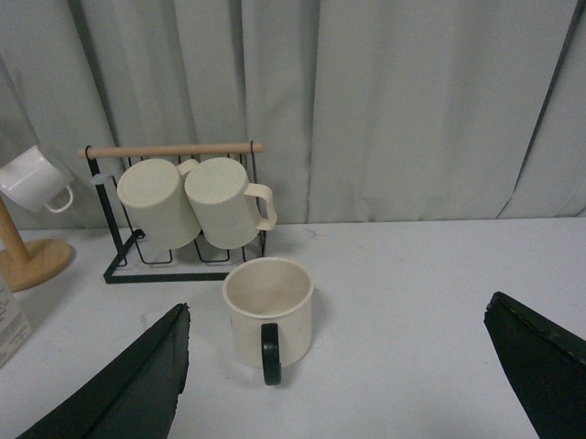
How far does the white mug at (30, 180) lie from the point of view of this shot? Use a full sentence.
In camera coordinates, the white mug at (30, 180) has a depth of 0.480 meters.
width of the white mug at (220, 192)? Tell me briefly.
The white mug at (220, 192) is roughly 0.089 meters across.
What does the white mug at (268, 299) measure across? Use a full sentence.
The width across the white mug at (268, 299) works out to 0.082 meters.
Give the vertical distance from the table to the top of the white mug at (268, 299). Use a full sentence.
The top of the white mug at (268, 299) is 0.085 meters above the table.
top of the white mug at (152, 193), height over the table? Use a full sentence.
Measured up from the table, the highest point of the white mug at (152, 193) is at 0.170 meters.
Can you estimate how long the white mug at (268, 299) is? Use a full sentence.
Judging from the image, the white mug at (268, 299) is about 0.120 meters long.
